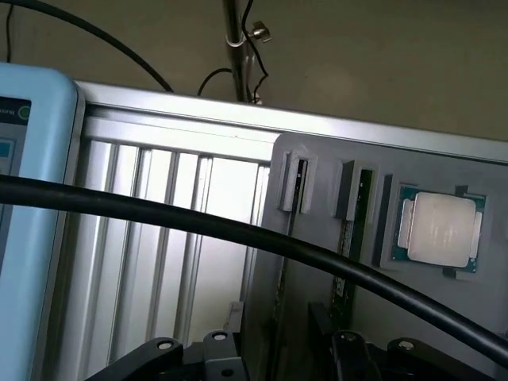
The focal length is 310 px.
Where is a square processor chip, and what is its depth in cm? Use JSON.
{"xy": [440, 230], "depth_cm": 18.5}
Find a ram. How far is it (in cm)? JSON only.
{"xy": [347, 242], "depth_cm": 19.1}
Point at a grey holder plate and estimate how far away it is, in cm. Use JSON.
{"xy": [317, 318], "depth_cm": 12.9}
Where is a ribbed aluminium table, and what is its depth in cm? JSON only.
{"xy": [159, 239], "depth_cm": 20.5}
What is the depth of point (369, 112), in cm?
107.7
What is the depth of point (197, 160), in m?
0.207
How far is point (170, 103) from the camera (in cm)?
20.5
